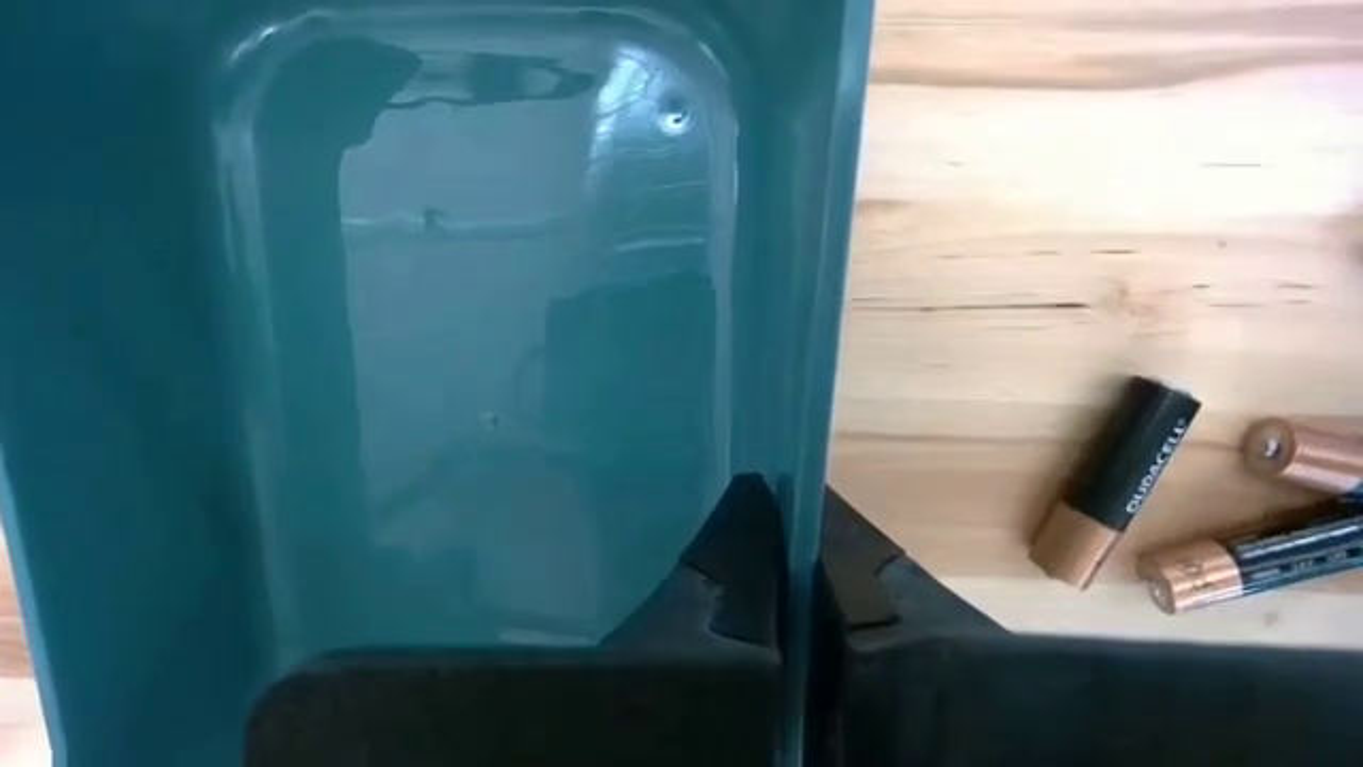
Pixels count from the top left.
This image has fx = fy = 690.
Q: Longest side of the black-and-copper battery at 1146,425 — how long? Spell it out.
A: five centimetres
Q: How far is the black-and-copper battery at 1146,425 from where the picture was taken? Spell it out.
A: fifteen centimetres
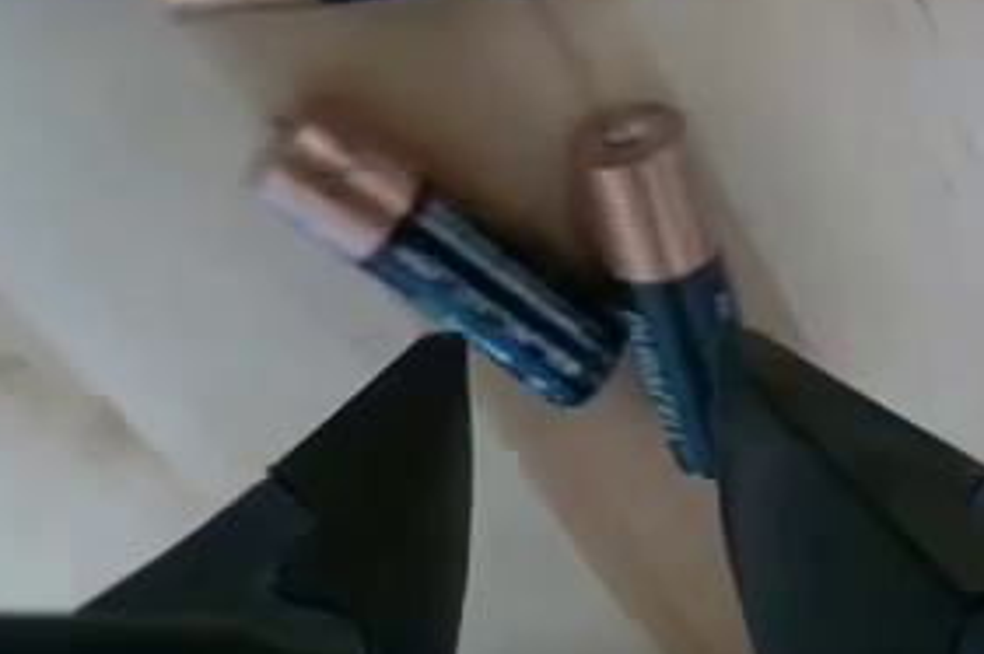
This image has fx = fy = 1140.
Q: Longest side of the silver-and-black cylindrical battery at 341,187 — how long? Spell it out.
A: five centimetres
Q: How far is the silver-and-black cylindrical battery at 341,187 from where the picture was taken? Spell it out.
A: thirteen centimetres
